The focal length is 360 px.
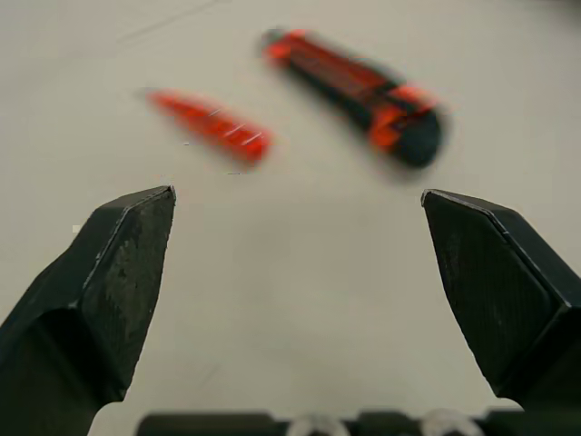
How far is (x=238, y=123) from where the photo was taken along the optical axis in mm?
236

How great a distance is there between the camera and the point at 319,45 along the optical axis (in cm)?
26.9

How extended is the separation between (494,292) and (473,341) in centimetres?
1.3

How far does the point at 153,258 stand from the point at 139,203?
0.047 feet

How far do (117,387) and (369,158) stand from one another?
169mm

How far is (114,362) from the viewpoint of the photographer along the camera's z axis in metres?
0.06

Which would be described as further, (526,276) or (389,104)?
(389,104)

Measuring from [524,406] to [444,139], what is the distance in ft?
0.52

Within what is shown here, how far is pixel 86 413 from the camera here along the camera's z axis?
0.06 meters

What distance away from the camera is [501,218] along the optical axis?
0.07 meters

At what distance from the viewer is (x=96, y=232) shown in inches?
2.57

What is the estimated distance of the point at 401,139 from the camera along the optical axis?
19.4 centimetres

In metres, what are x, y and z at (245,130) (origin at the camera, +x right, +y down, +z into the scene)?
(-0.029, -0.055, 0.228)

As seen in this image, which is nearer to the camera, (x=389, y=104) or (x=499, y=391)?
(x=499, y=391)

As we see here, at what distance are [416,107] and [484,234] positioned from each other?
0.15 meters

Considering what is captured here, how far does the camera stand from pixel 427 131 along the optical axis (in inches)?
7.60

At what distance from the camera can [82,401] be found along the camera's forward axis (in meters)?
0.06

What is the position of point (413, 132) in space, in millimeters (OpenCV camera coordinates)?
(66, -46, 193)

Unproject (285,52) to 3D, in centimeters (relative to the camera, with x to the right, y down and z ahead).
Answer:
(-0.4, -12.6, 27.4)

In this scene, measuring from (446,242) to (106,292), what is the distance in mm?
75
